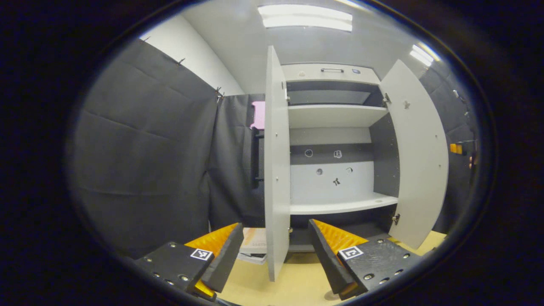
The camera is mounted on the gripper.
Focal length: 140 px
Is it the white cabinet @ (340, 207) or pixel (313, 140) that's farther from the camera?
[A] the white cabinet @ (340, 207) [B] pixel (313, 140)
B
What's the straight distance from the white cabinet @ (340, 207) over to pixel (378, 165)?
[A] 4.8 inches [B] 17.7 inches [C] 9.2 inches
B
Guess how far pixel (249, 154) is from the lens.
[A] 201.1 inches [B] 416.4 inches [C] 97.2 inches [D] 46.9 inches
D
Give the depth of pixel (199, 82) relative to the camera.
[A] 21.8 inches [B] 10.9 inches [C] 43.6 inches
C
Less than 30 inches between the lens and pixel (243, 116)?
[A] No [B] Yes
A
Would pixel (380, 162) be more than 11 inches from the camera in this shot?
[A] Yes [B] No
A
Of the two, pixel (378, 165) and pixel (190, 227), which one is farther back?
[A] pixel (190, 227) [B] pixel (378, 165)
A
